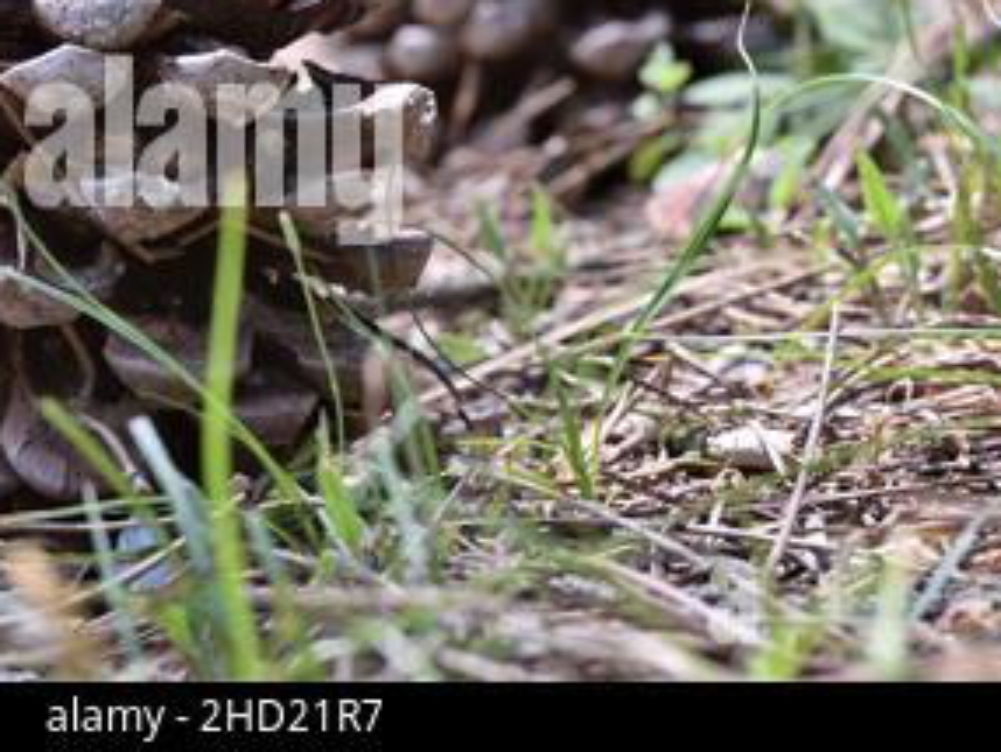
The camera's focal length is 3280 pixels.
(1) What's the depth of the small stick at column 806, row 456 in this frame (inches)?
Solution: 17.1
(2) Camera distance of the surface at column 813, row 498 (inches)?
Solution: 16.6
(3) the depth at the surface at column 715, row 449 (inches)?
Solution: 17.5
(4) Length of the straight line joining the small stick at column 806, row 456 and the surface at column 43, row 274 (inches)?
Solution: 4.1
